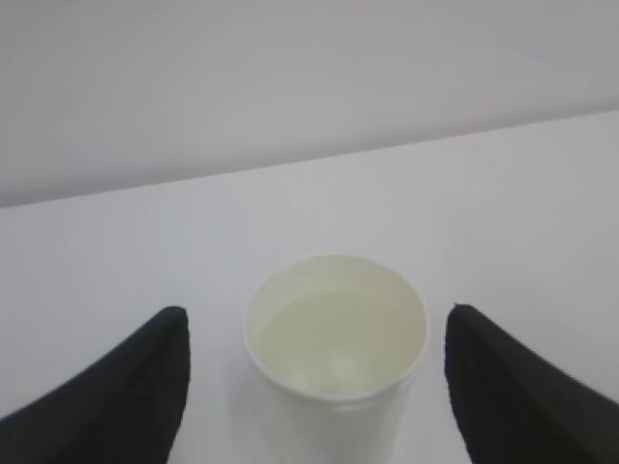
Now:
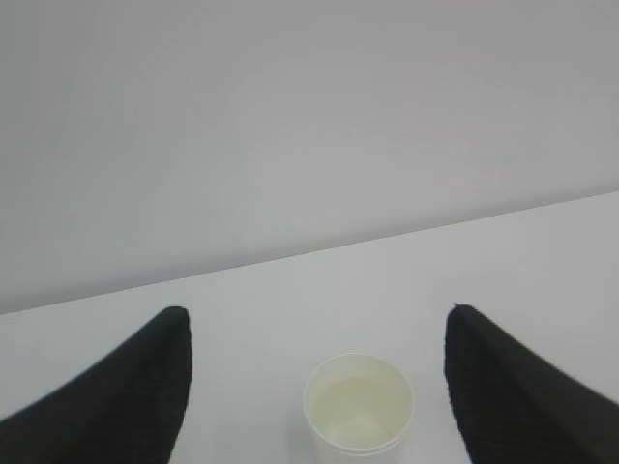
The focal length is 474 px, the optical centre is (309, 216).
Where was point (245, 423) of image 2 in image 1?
hidden
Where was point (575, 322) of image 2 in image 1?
out of view
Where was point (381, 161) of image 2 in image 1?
[372, 42]
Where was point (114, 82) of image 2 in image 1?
out of view
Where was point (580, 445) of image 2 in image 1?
on the gripper
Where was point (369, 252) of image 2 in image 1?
[354, 166]
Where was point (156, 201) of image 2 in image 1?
[63, 80]
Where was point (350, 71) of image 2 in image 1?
out of view
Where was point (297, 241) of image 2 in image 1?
[261, 153]
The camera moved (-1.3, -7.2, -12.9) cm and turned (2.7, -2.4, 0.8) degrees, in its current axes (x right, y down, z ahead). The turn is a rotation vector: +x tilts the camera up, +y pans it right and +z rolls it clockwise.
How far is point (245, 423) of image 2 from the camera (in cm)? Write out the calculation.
Match in image 1: hidden, so can't triangulate
Depth by eye ~ 39.7 cm
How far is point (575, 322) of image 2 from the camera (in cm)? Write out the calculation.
Match in image 1: out of view, so can't triangulate
Depth by eye ~ 46.4 cm
